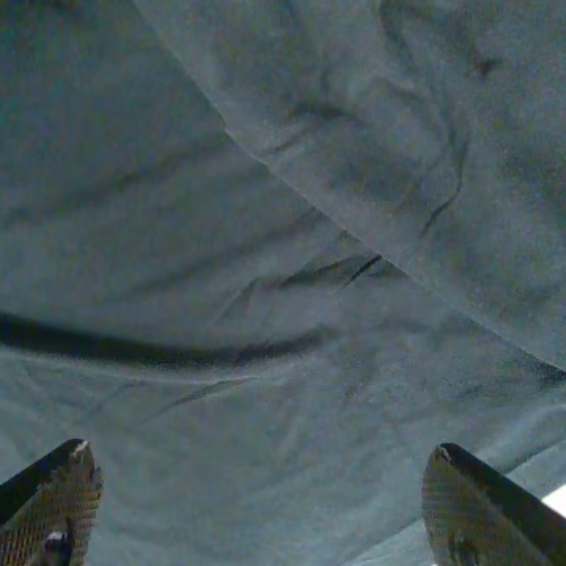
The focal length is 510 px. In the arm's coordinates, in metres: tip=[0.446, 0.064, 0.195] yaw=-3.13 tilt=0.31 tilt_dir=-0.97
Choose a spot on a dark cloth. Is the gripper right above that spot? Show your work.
Dark cloth: pixel (213, 238)
Going straight down, the gripper lands at: (323, 282)
Gap right in the picture ≈ -0.065 m
Gap up in the picture ≈ 0.025 m
Picture right, in the arm's axes = (cos(yaw), sin(yaw)) = (cos(-3.13), sin(-3.13)) = (-1.000, -0.012)
Picture up, in the arm's axes = (-sin(yaw), cos(yaw)) = (0.012, -1.000)
Move = gap right × picture right + gap up × picture up = -0.065 × (-1.000, -0.012) + 0.025 × (0.012, -1.000) = (0.065, -0.024) m
Target = tip + move = (0.446, 0.064) + (0.065, -0.024) = (0.511, 0.040) m
Distance to move = √(0.065² + (-0.024)²) = 0.069 m
Lined up (within 0.02 m)? 0.069 ≥ 0.02, so no
